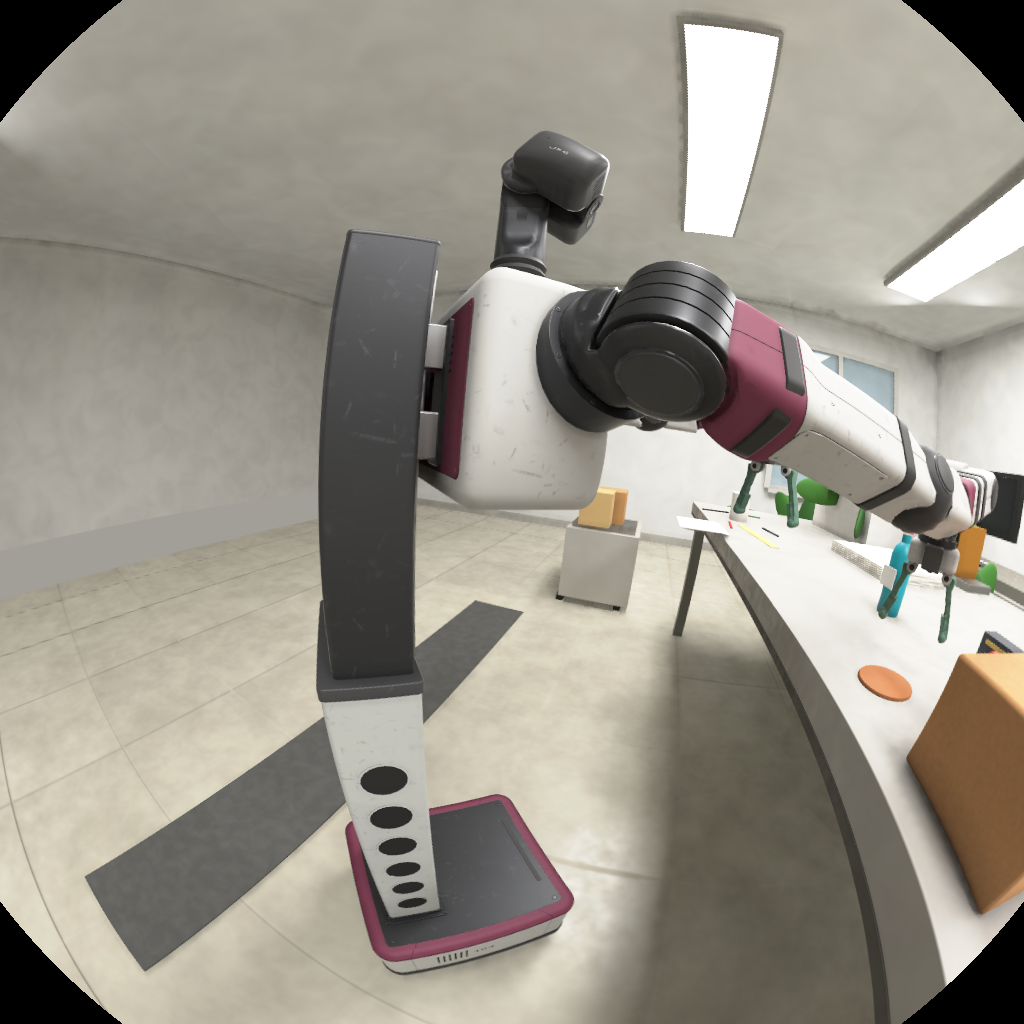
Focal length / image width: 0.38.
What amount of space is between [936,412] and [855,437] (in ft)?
20.926

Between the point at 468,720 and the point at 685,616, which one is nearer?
the point at 468,720

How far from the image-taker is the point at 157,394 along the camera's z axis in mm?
3209

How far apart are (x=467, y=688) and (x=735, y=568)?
123.8 centimetres

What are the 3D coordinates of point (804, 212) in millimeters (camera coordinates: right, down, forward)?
(2330, -2385, 1785)

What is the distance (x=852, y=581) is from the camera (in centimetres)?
77.3

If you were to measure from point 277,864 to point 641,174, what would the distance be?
411.2 centimetres

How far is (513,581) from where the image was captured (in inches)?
119.15

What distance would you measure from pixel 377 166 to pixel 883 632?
12.492 feet

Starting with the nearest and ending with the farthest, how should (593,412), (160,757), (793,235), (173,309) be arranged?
(593,412) → (160,757) → (793,235) → (173,309)

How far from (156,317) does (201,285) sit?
796 mm

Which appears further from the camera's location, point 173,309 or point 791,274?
point 173,309

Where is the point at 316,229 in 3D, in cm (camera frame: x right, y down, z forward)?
(-207.2, -299.5, 297.6)

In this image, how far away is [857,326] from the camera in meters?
3.223

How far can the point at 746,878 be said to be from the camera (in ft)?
2.009

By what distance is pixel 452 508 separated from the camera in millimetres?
5615

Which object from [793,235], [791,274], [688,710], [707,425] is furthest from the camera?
[791,274]

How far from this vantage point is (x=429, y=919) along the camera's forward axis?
1.430 feet

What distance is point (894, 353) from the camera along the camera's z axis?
3052 mm

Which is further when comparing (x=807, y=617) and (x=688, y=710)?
(x=688, y=710)

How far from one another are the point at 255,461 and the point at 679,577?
19.131 feet

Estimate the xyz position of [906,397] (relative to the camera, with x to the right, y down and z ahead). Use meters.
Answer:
(5.277, -1.532, 3.086)

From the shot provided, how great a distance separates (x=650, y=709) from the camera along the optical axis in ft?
4.981
